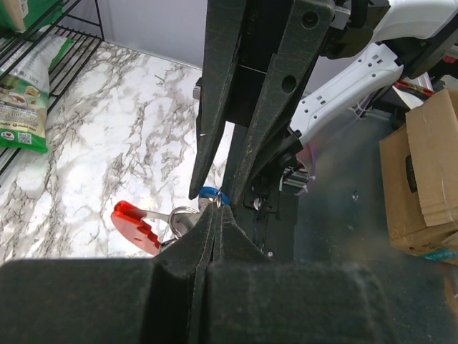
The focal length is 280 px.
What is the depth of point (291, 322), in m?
0.029
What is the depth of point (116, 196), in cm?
50.9
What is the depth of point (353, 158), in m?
0.683
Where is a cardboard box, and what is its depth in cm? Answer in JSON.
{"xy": [418, 154], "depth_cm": 53.6}
